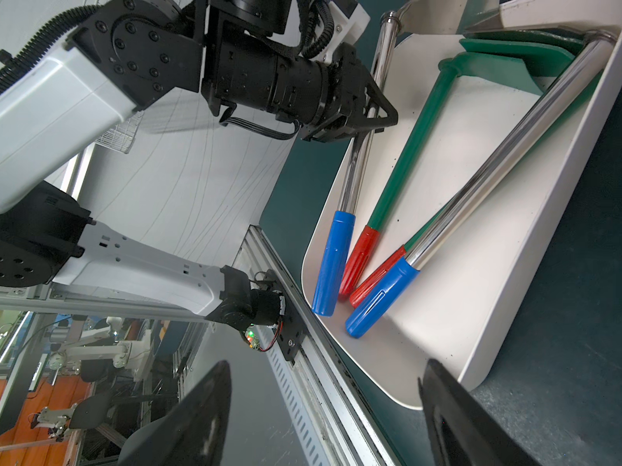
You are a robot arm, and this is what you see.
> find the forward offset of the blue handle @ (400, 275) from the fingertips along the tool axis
17.6 cm.
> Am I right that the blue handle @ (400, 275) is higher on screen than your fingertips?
Yes.
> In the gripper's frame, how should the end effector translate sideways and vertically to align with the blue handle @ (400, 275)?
8.7 cm right, then 8.7 cm down.
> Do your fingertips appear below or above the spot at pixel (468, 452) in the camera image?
Above.
